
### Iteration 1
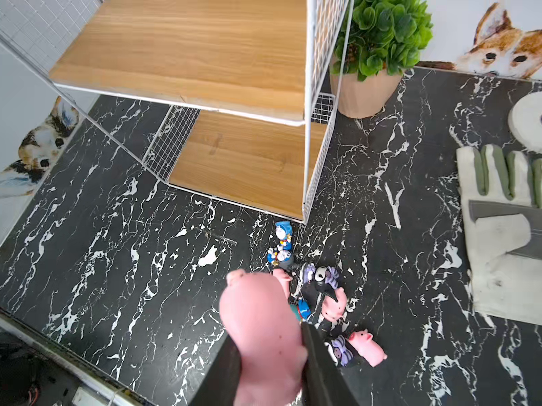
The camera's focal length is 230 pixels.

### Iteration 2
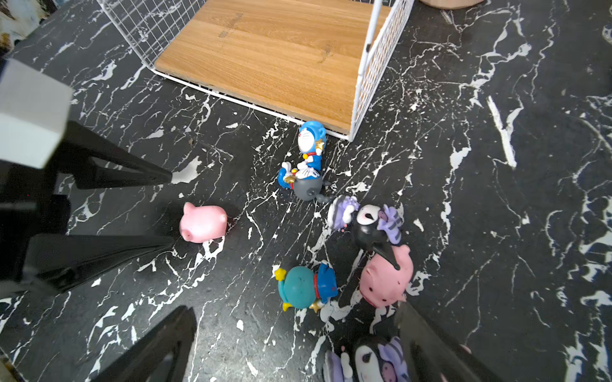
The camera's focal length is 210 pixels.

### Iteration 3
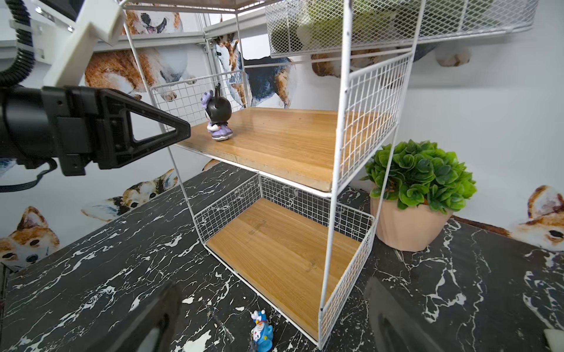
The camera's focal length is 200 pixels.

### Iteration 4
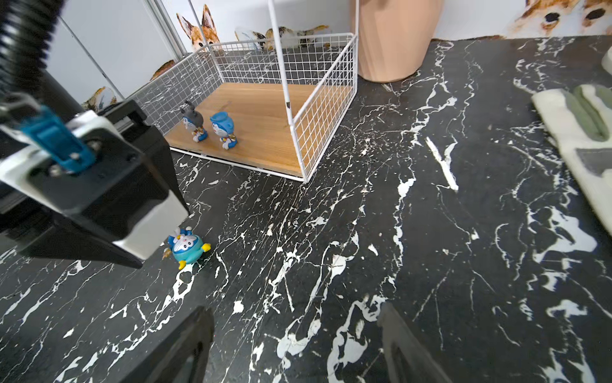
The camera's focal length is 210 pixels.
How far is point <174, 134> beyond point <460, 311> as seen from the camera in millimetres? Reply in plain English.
Point <174, 134> sits 224 millimetres further back.
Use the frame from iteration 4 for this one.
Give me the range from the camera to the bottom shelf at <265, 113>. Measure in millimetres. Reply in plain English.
Looks like 362 millimetres.
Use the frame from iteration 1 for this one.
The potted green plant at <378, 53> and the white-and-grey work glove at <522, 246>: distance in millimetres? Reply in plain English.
My estimate is 339 millimetres.
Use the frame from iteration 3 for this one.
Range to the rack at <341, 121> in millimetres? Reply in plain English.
About 120 millimetres from the camera.
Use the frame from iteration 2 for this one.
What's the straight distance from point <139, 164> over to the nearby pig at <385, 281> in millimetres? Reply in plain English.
Roughly 216 millimetres.
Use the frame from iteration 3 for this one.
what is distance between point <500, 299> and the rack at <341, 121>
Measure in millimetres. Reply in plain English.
Roughly 408 millimetres in a straight line.
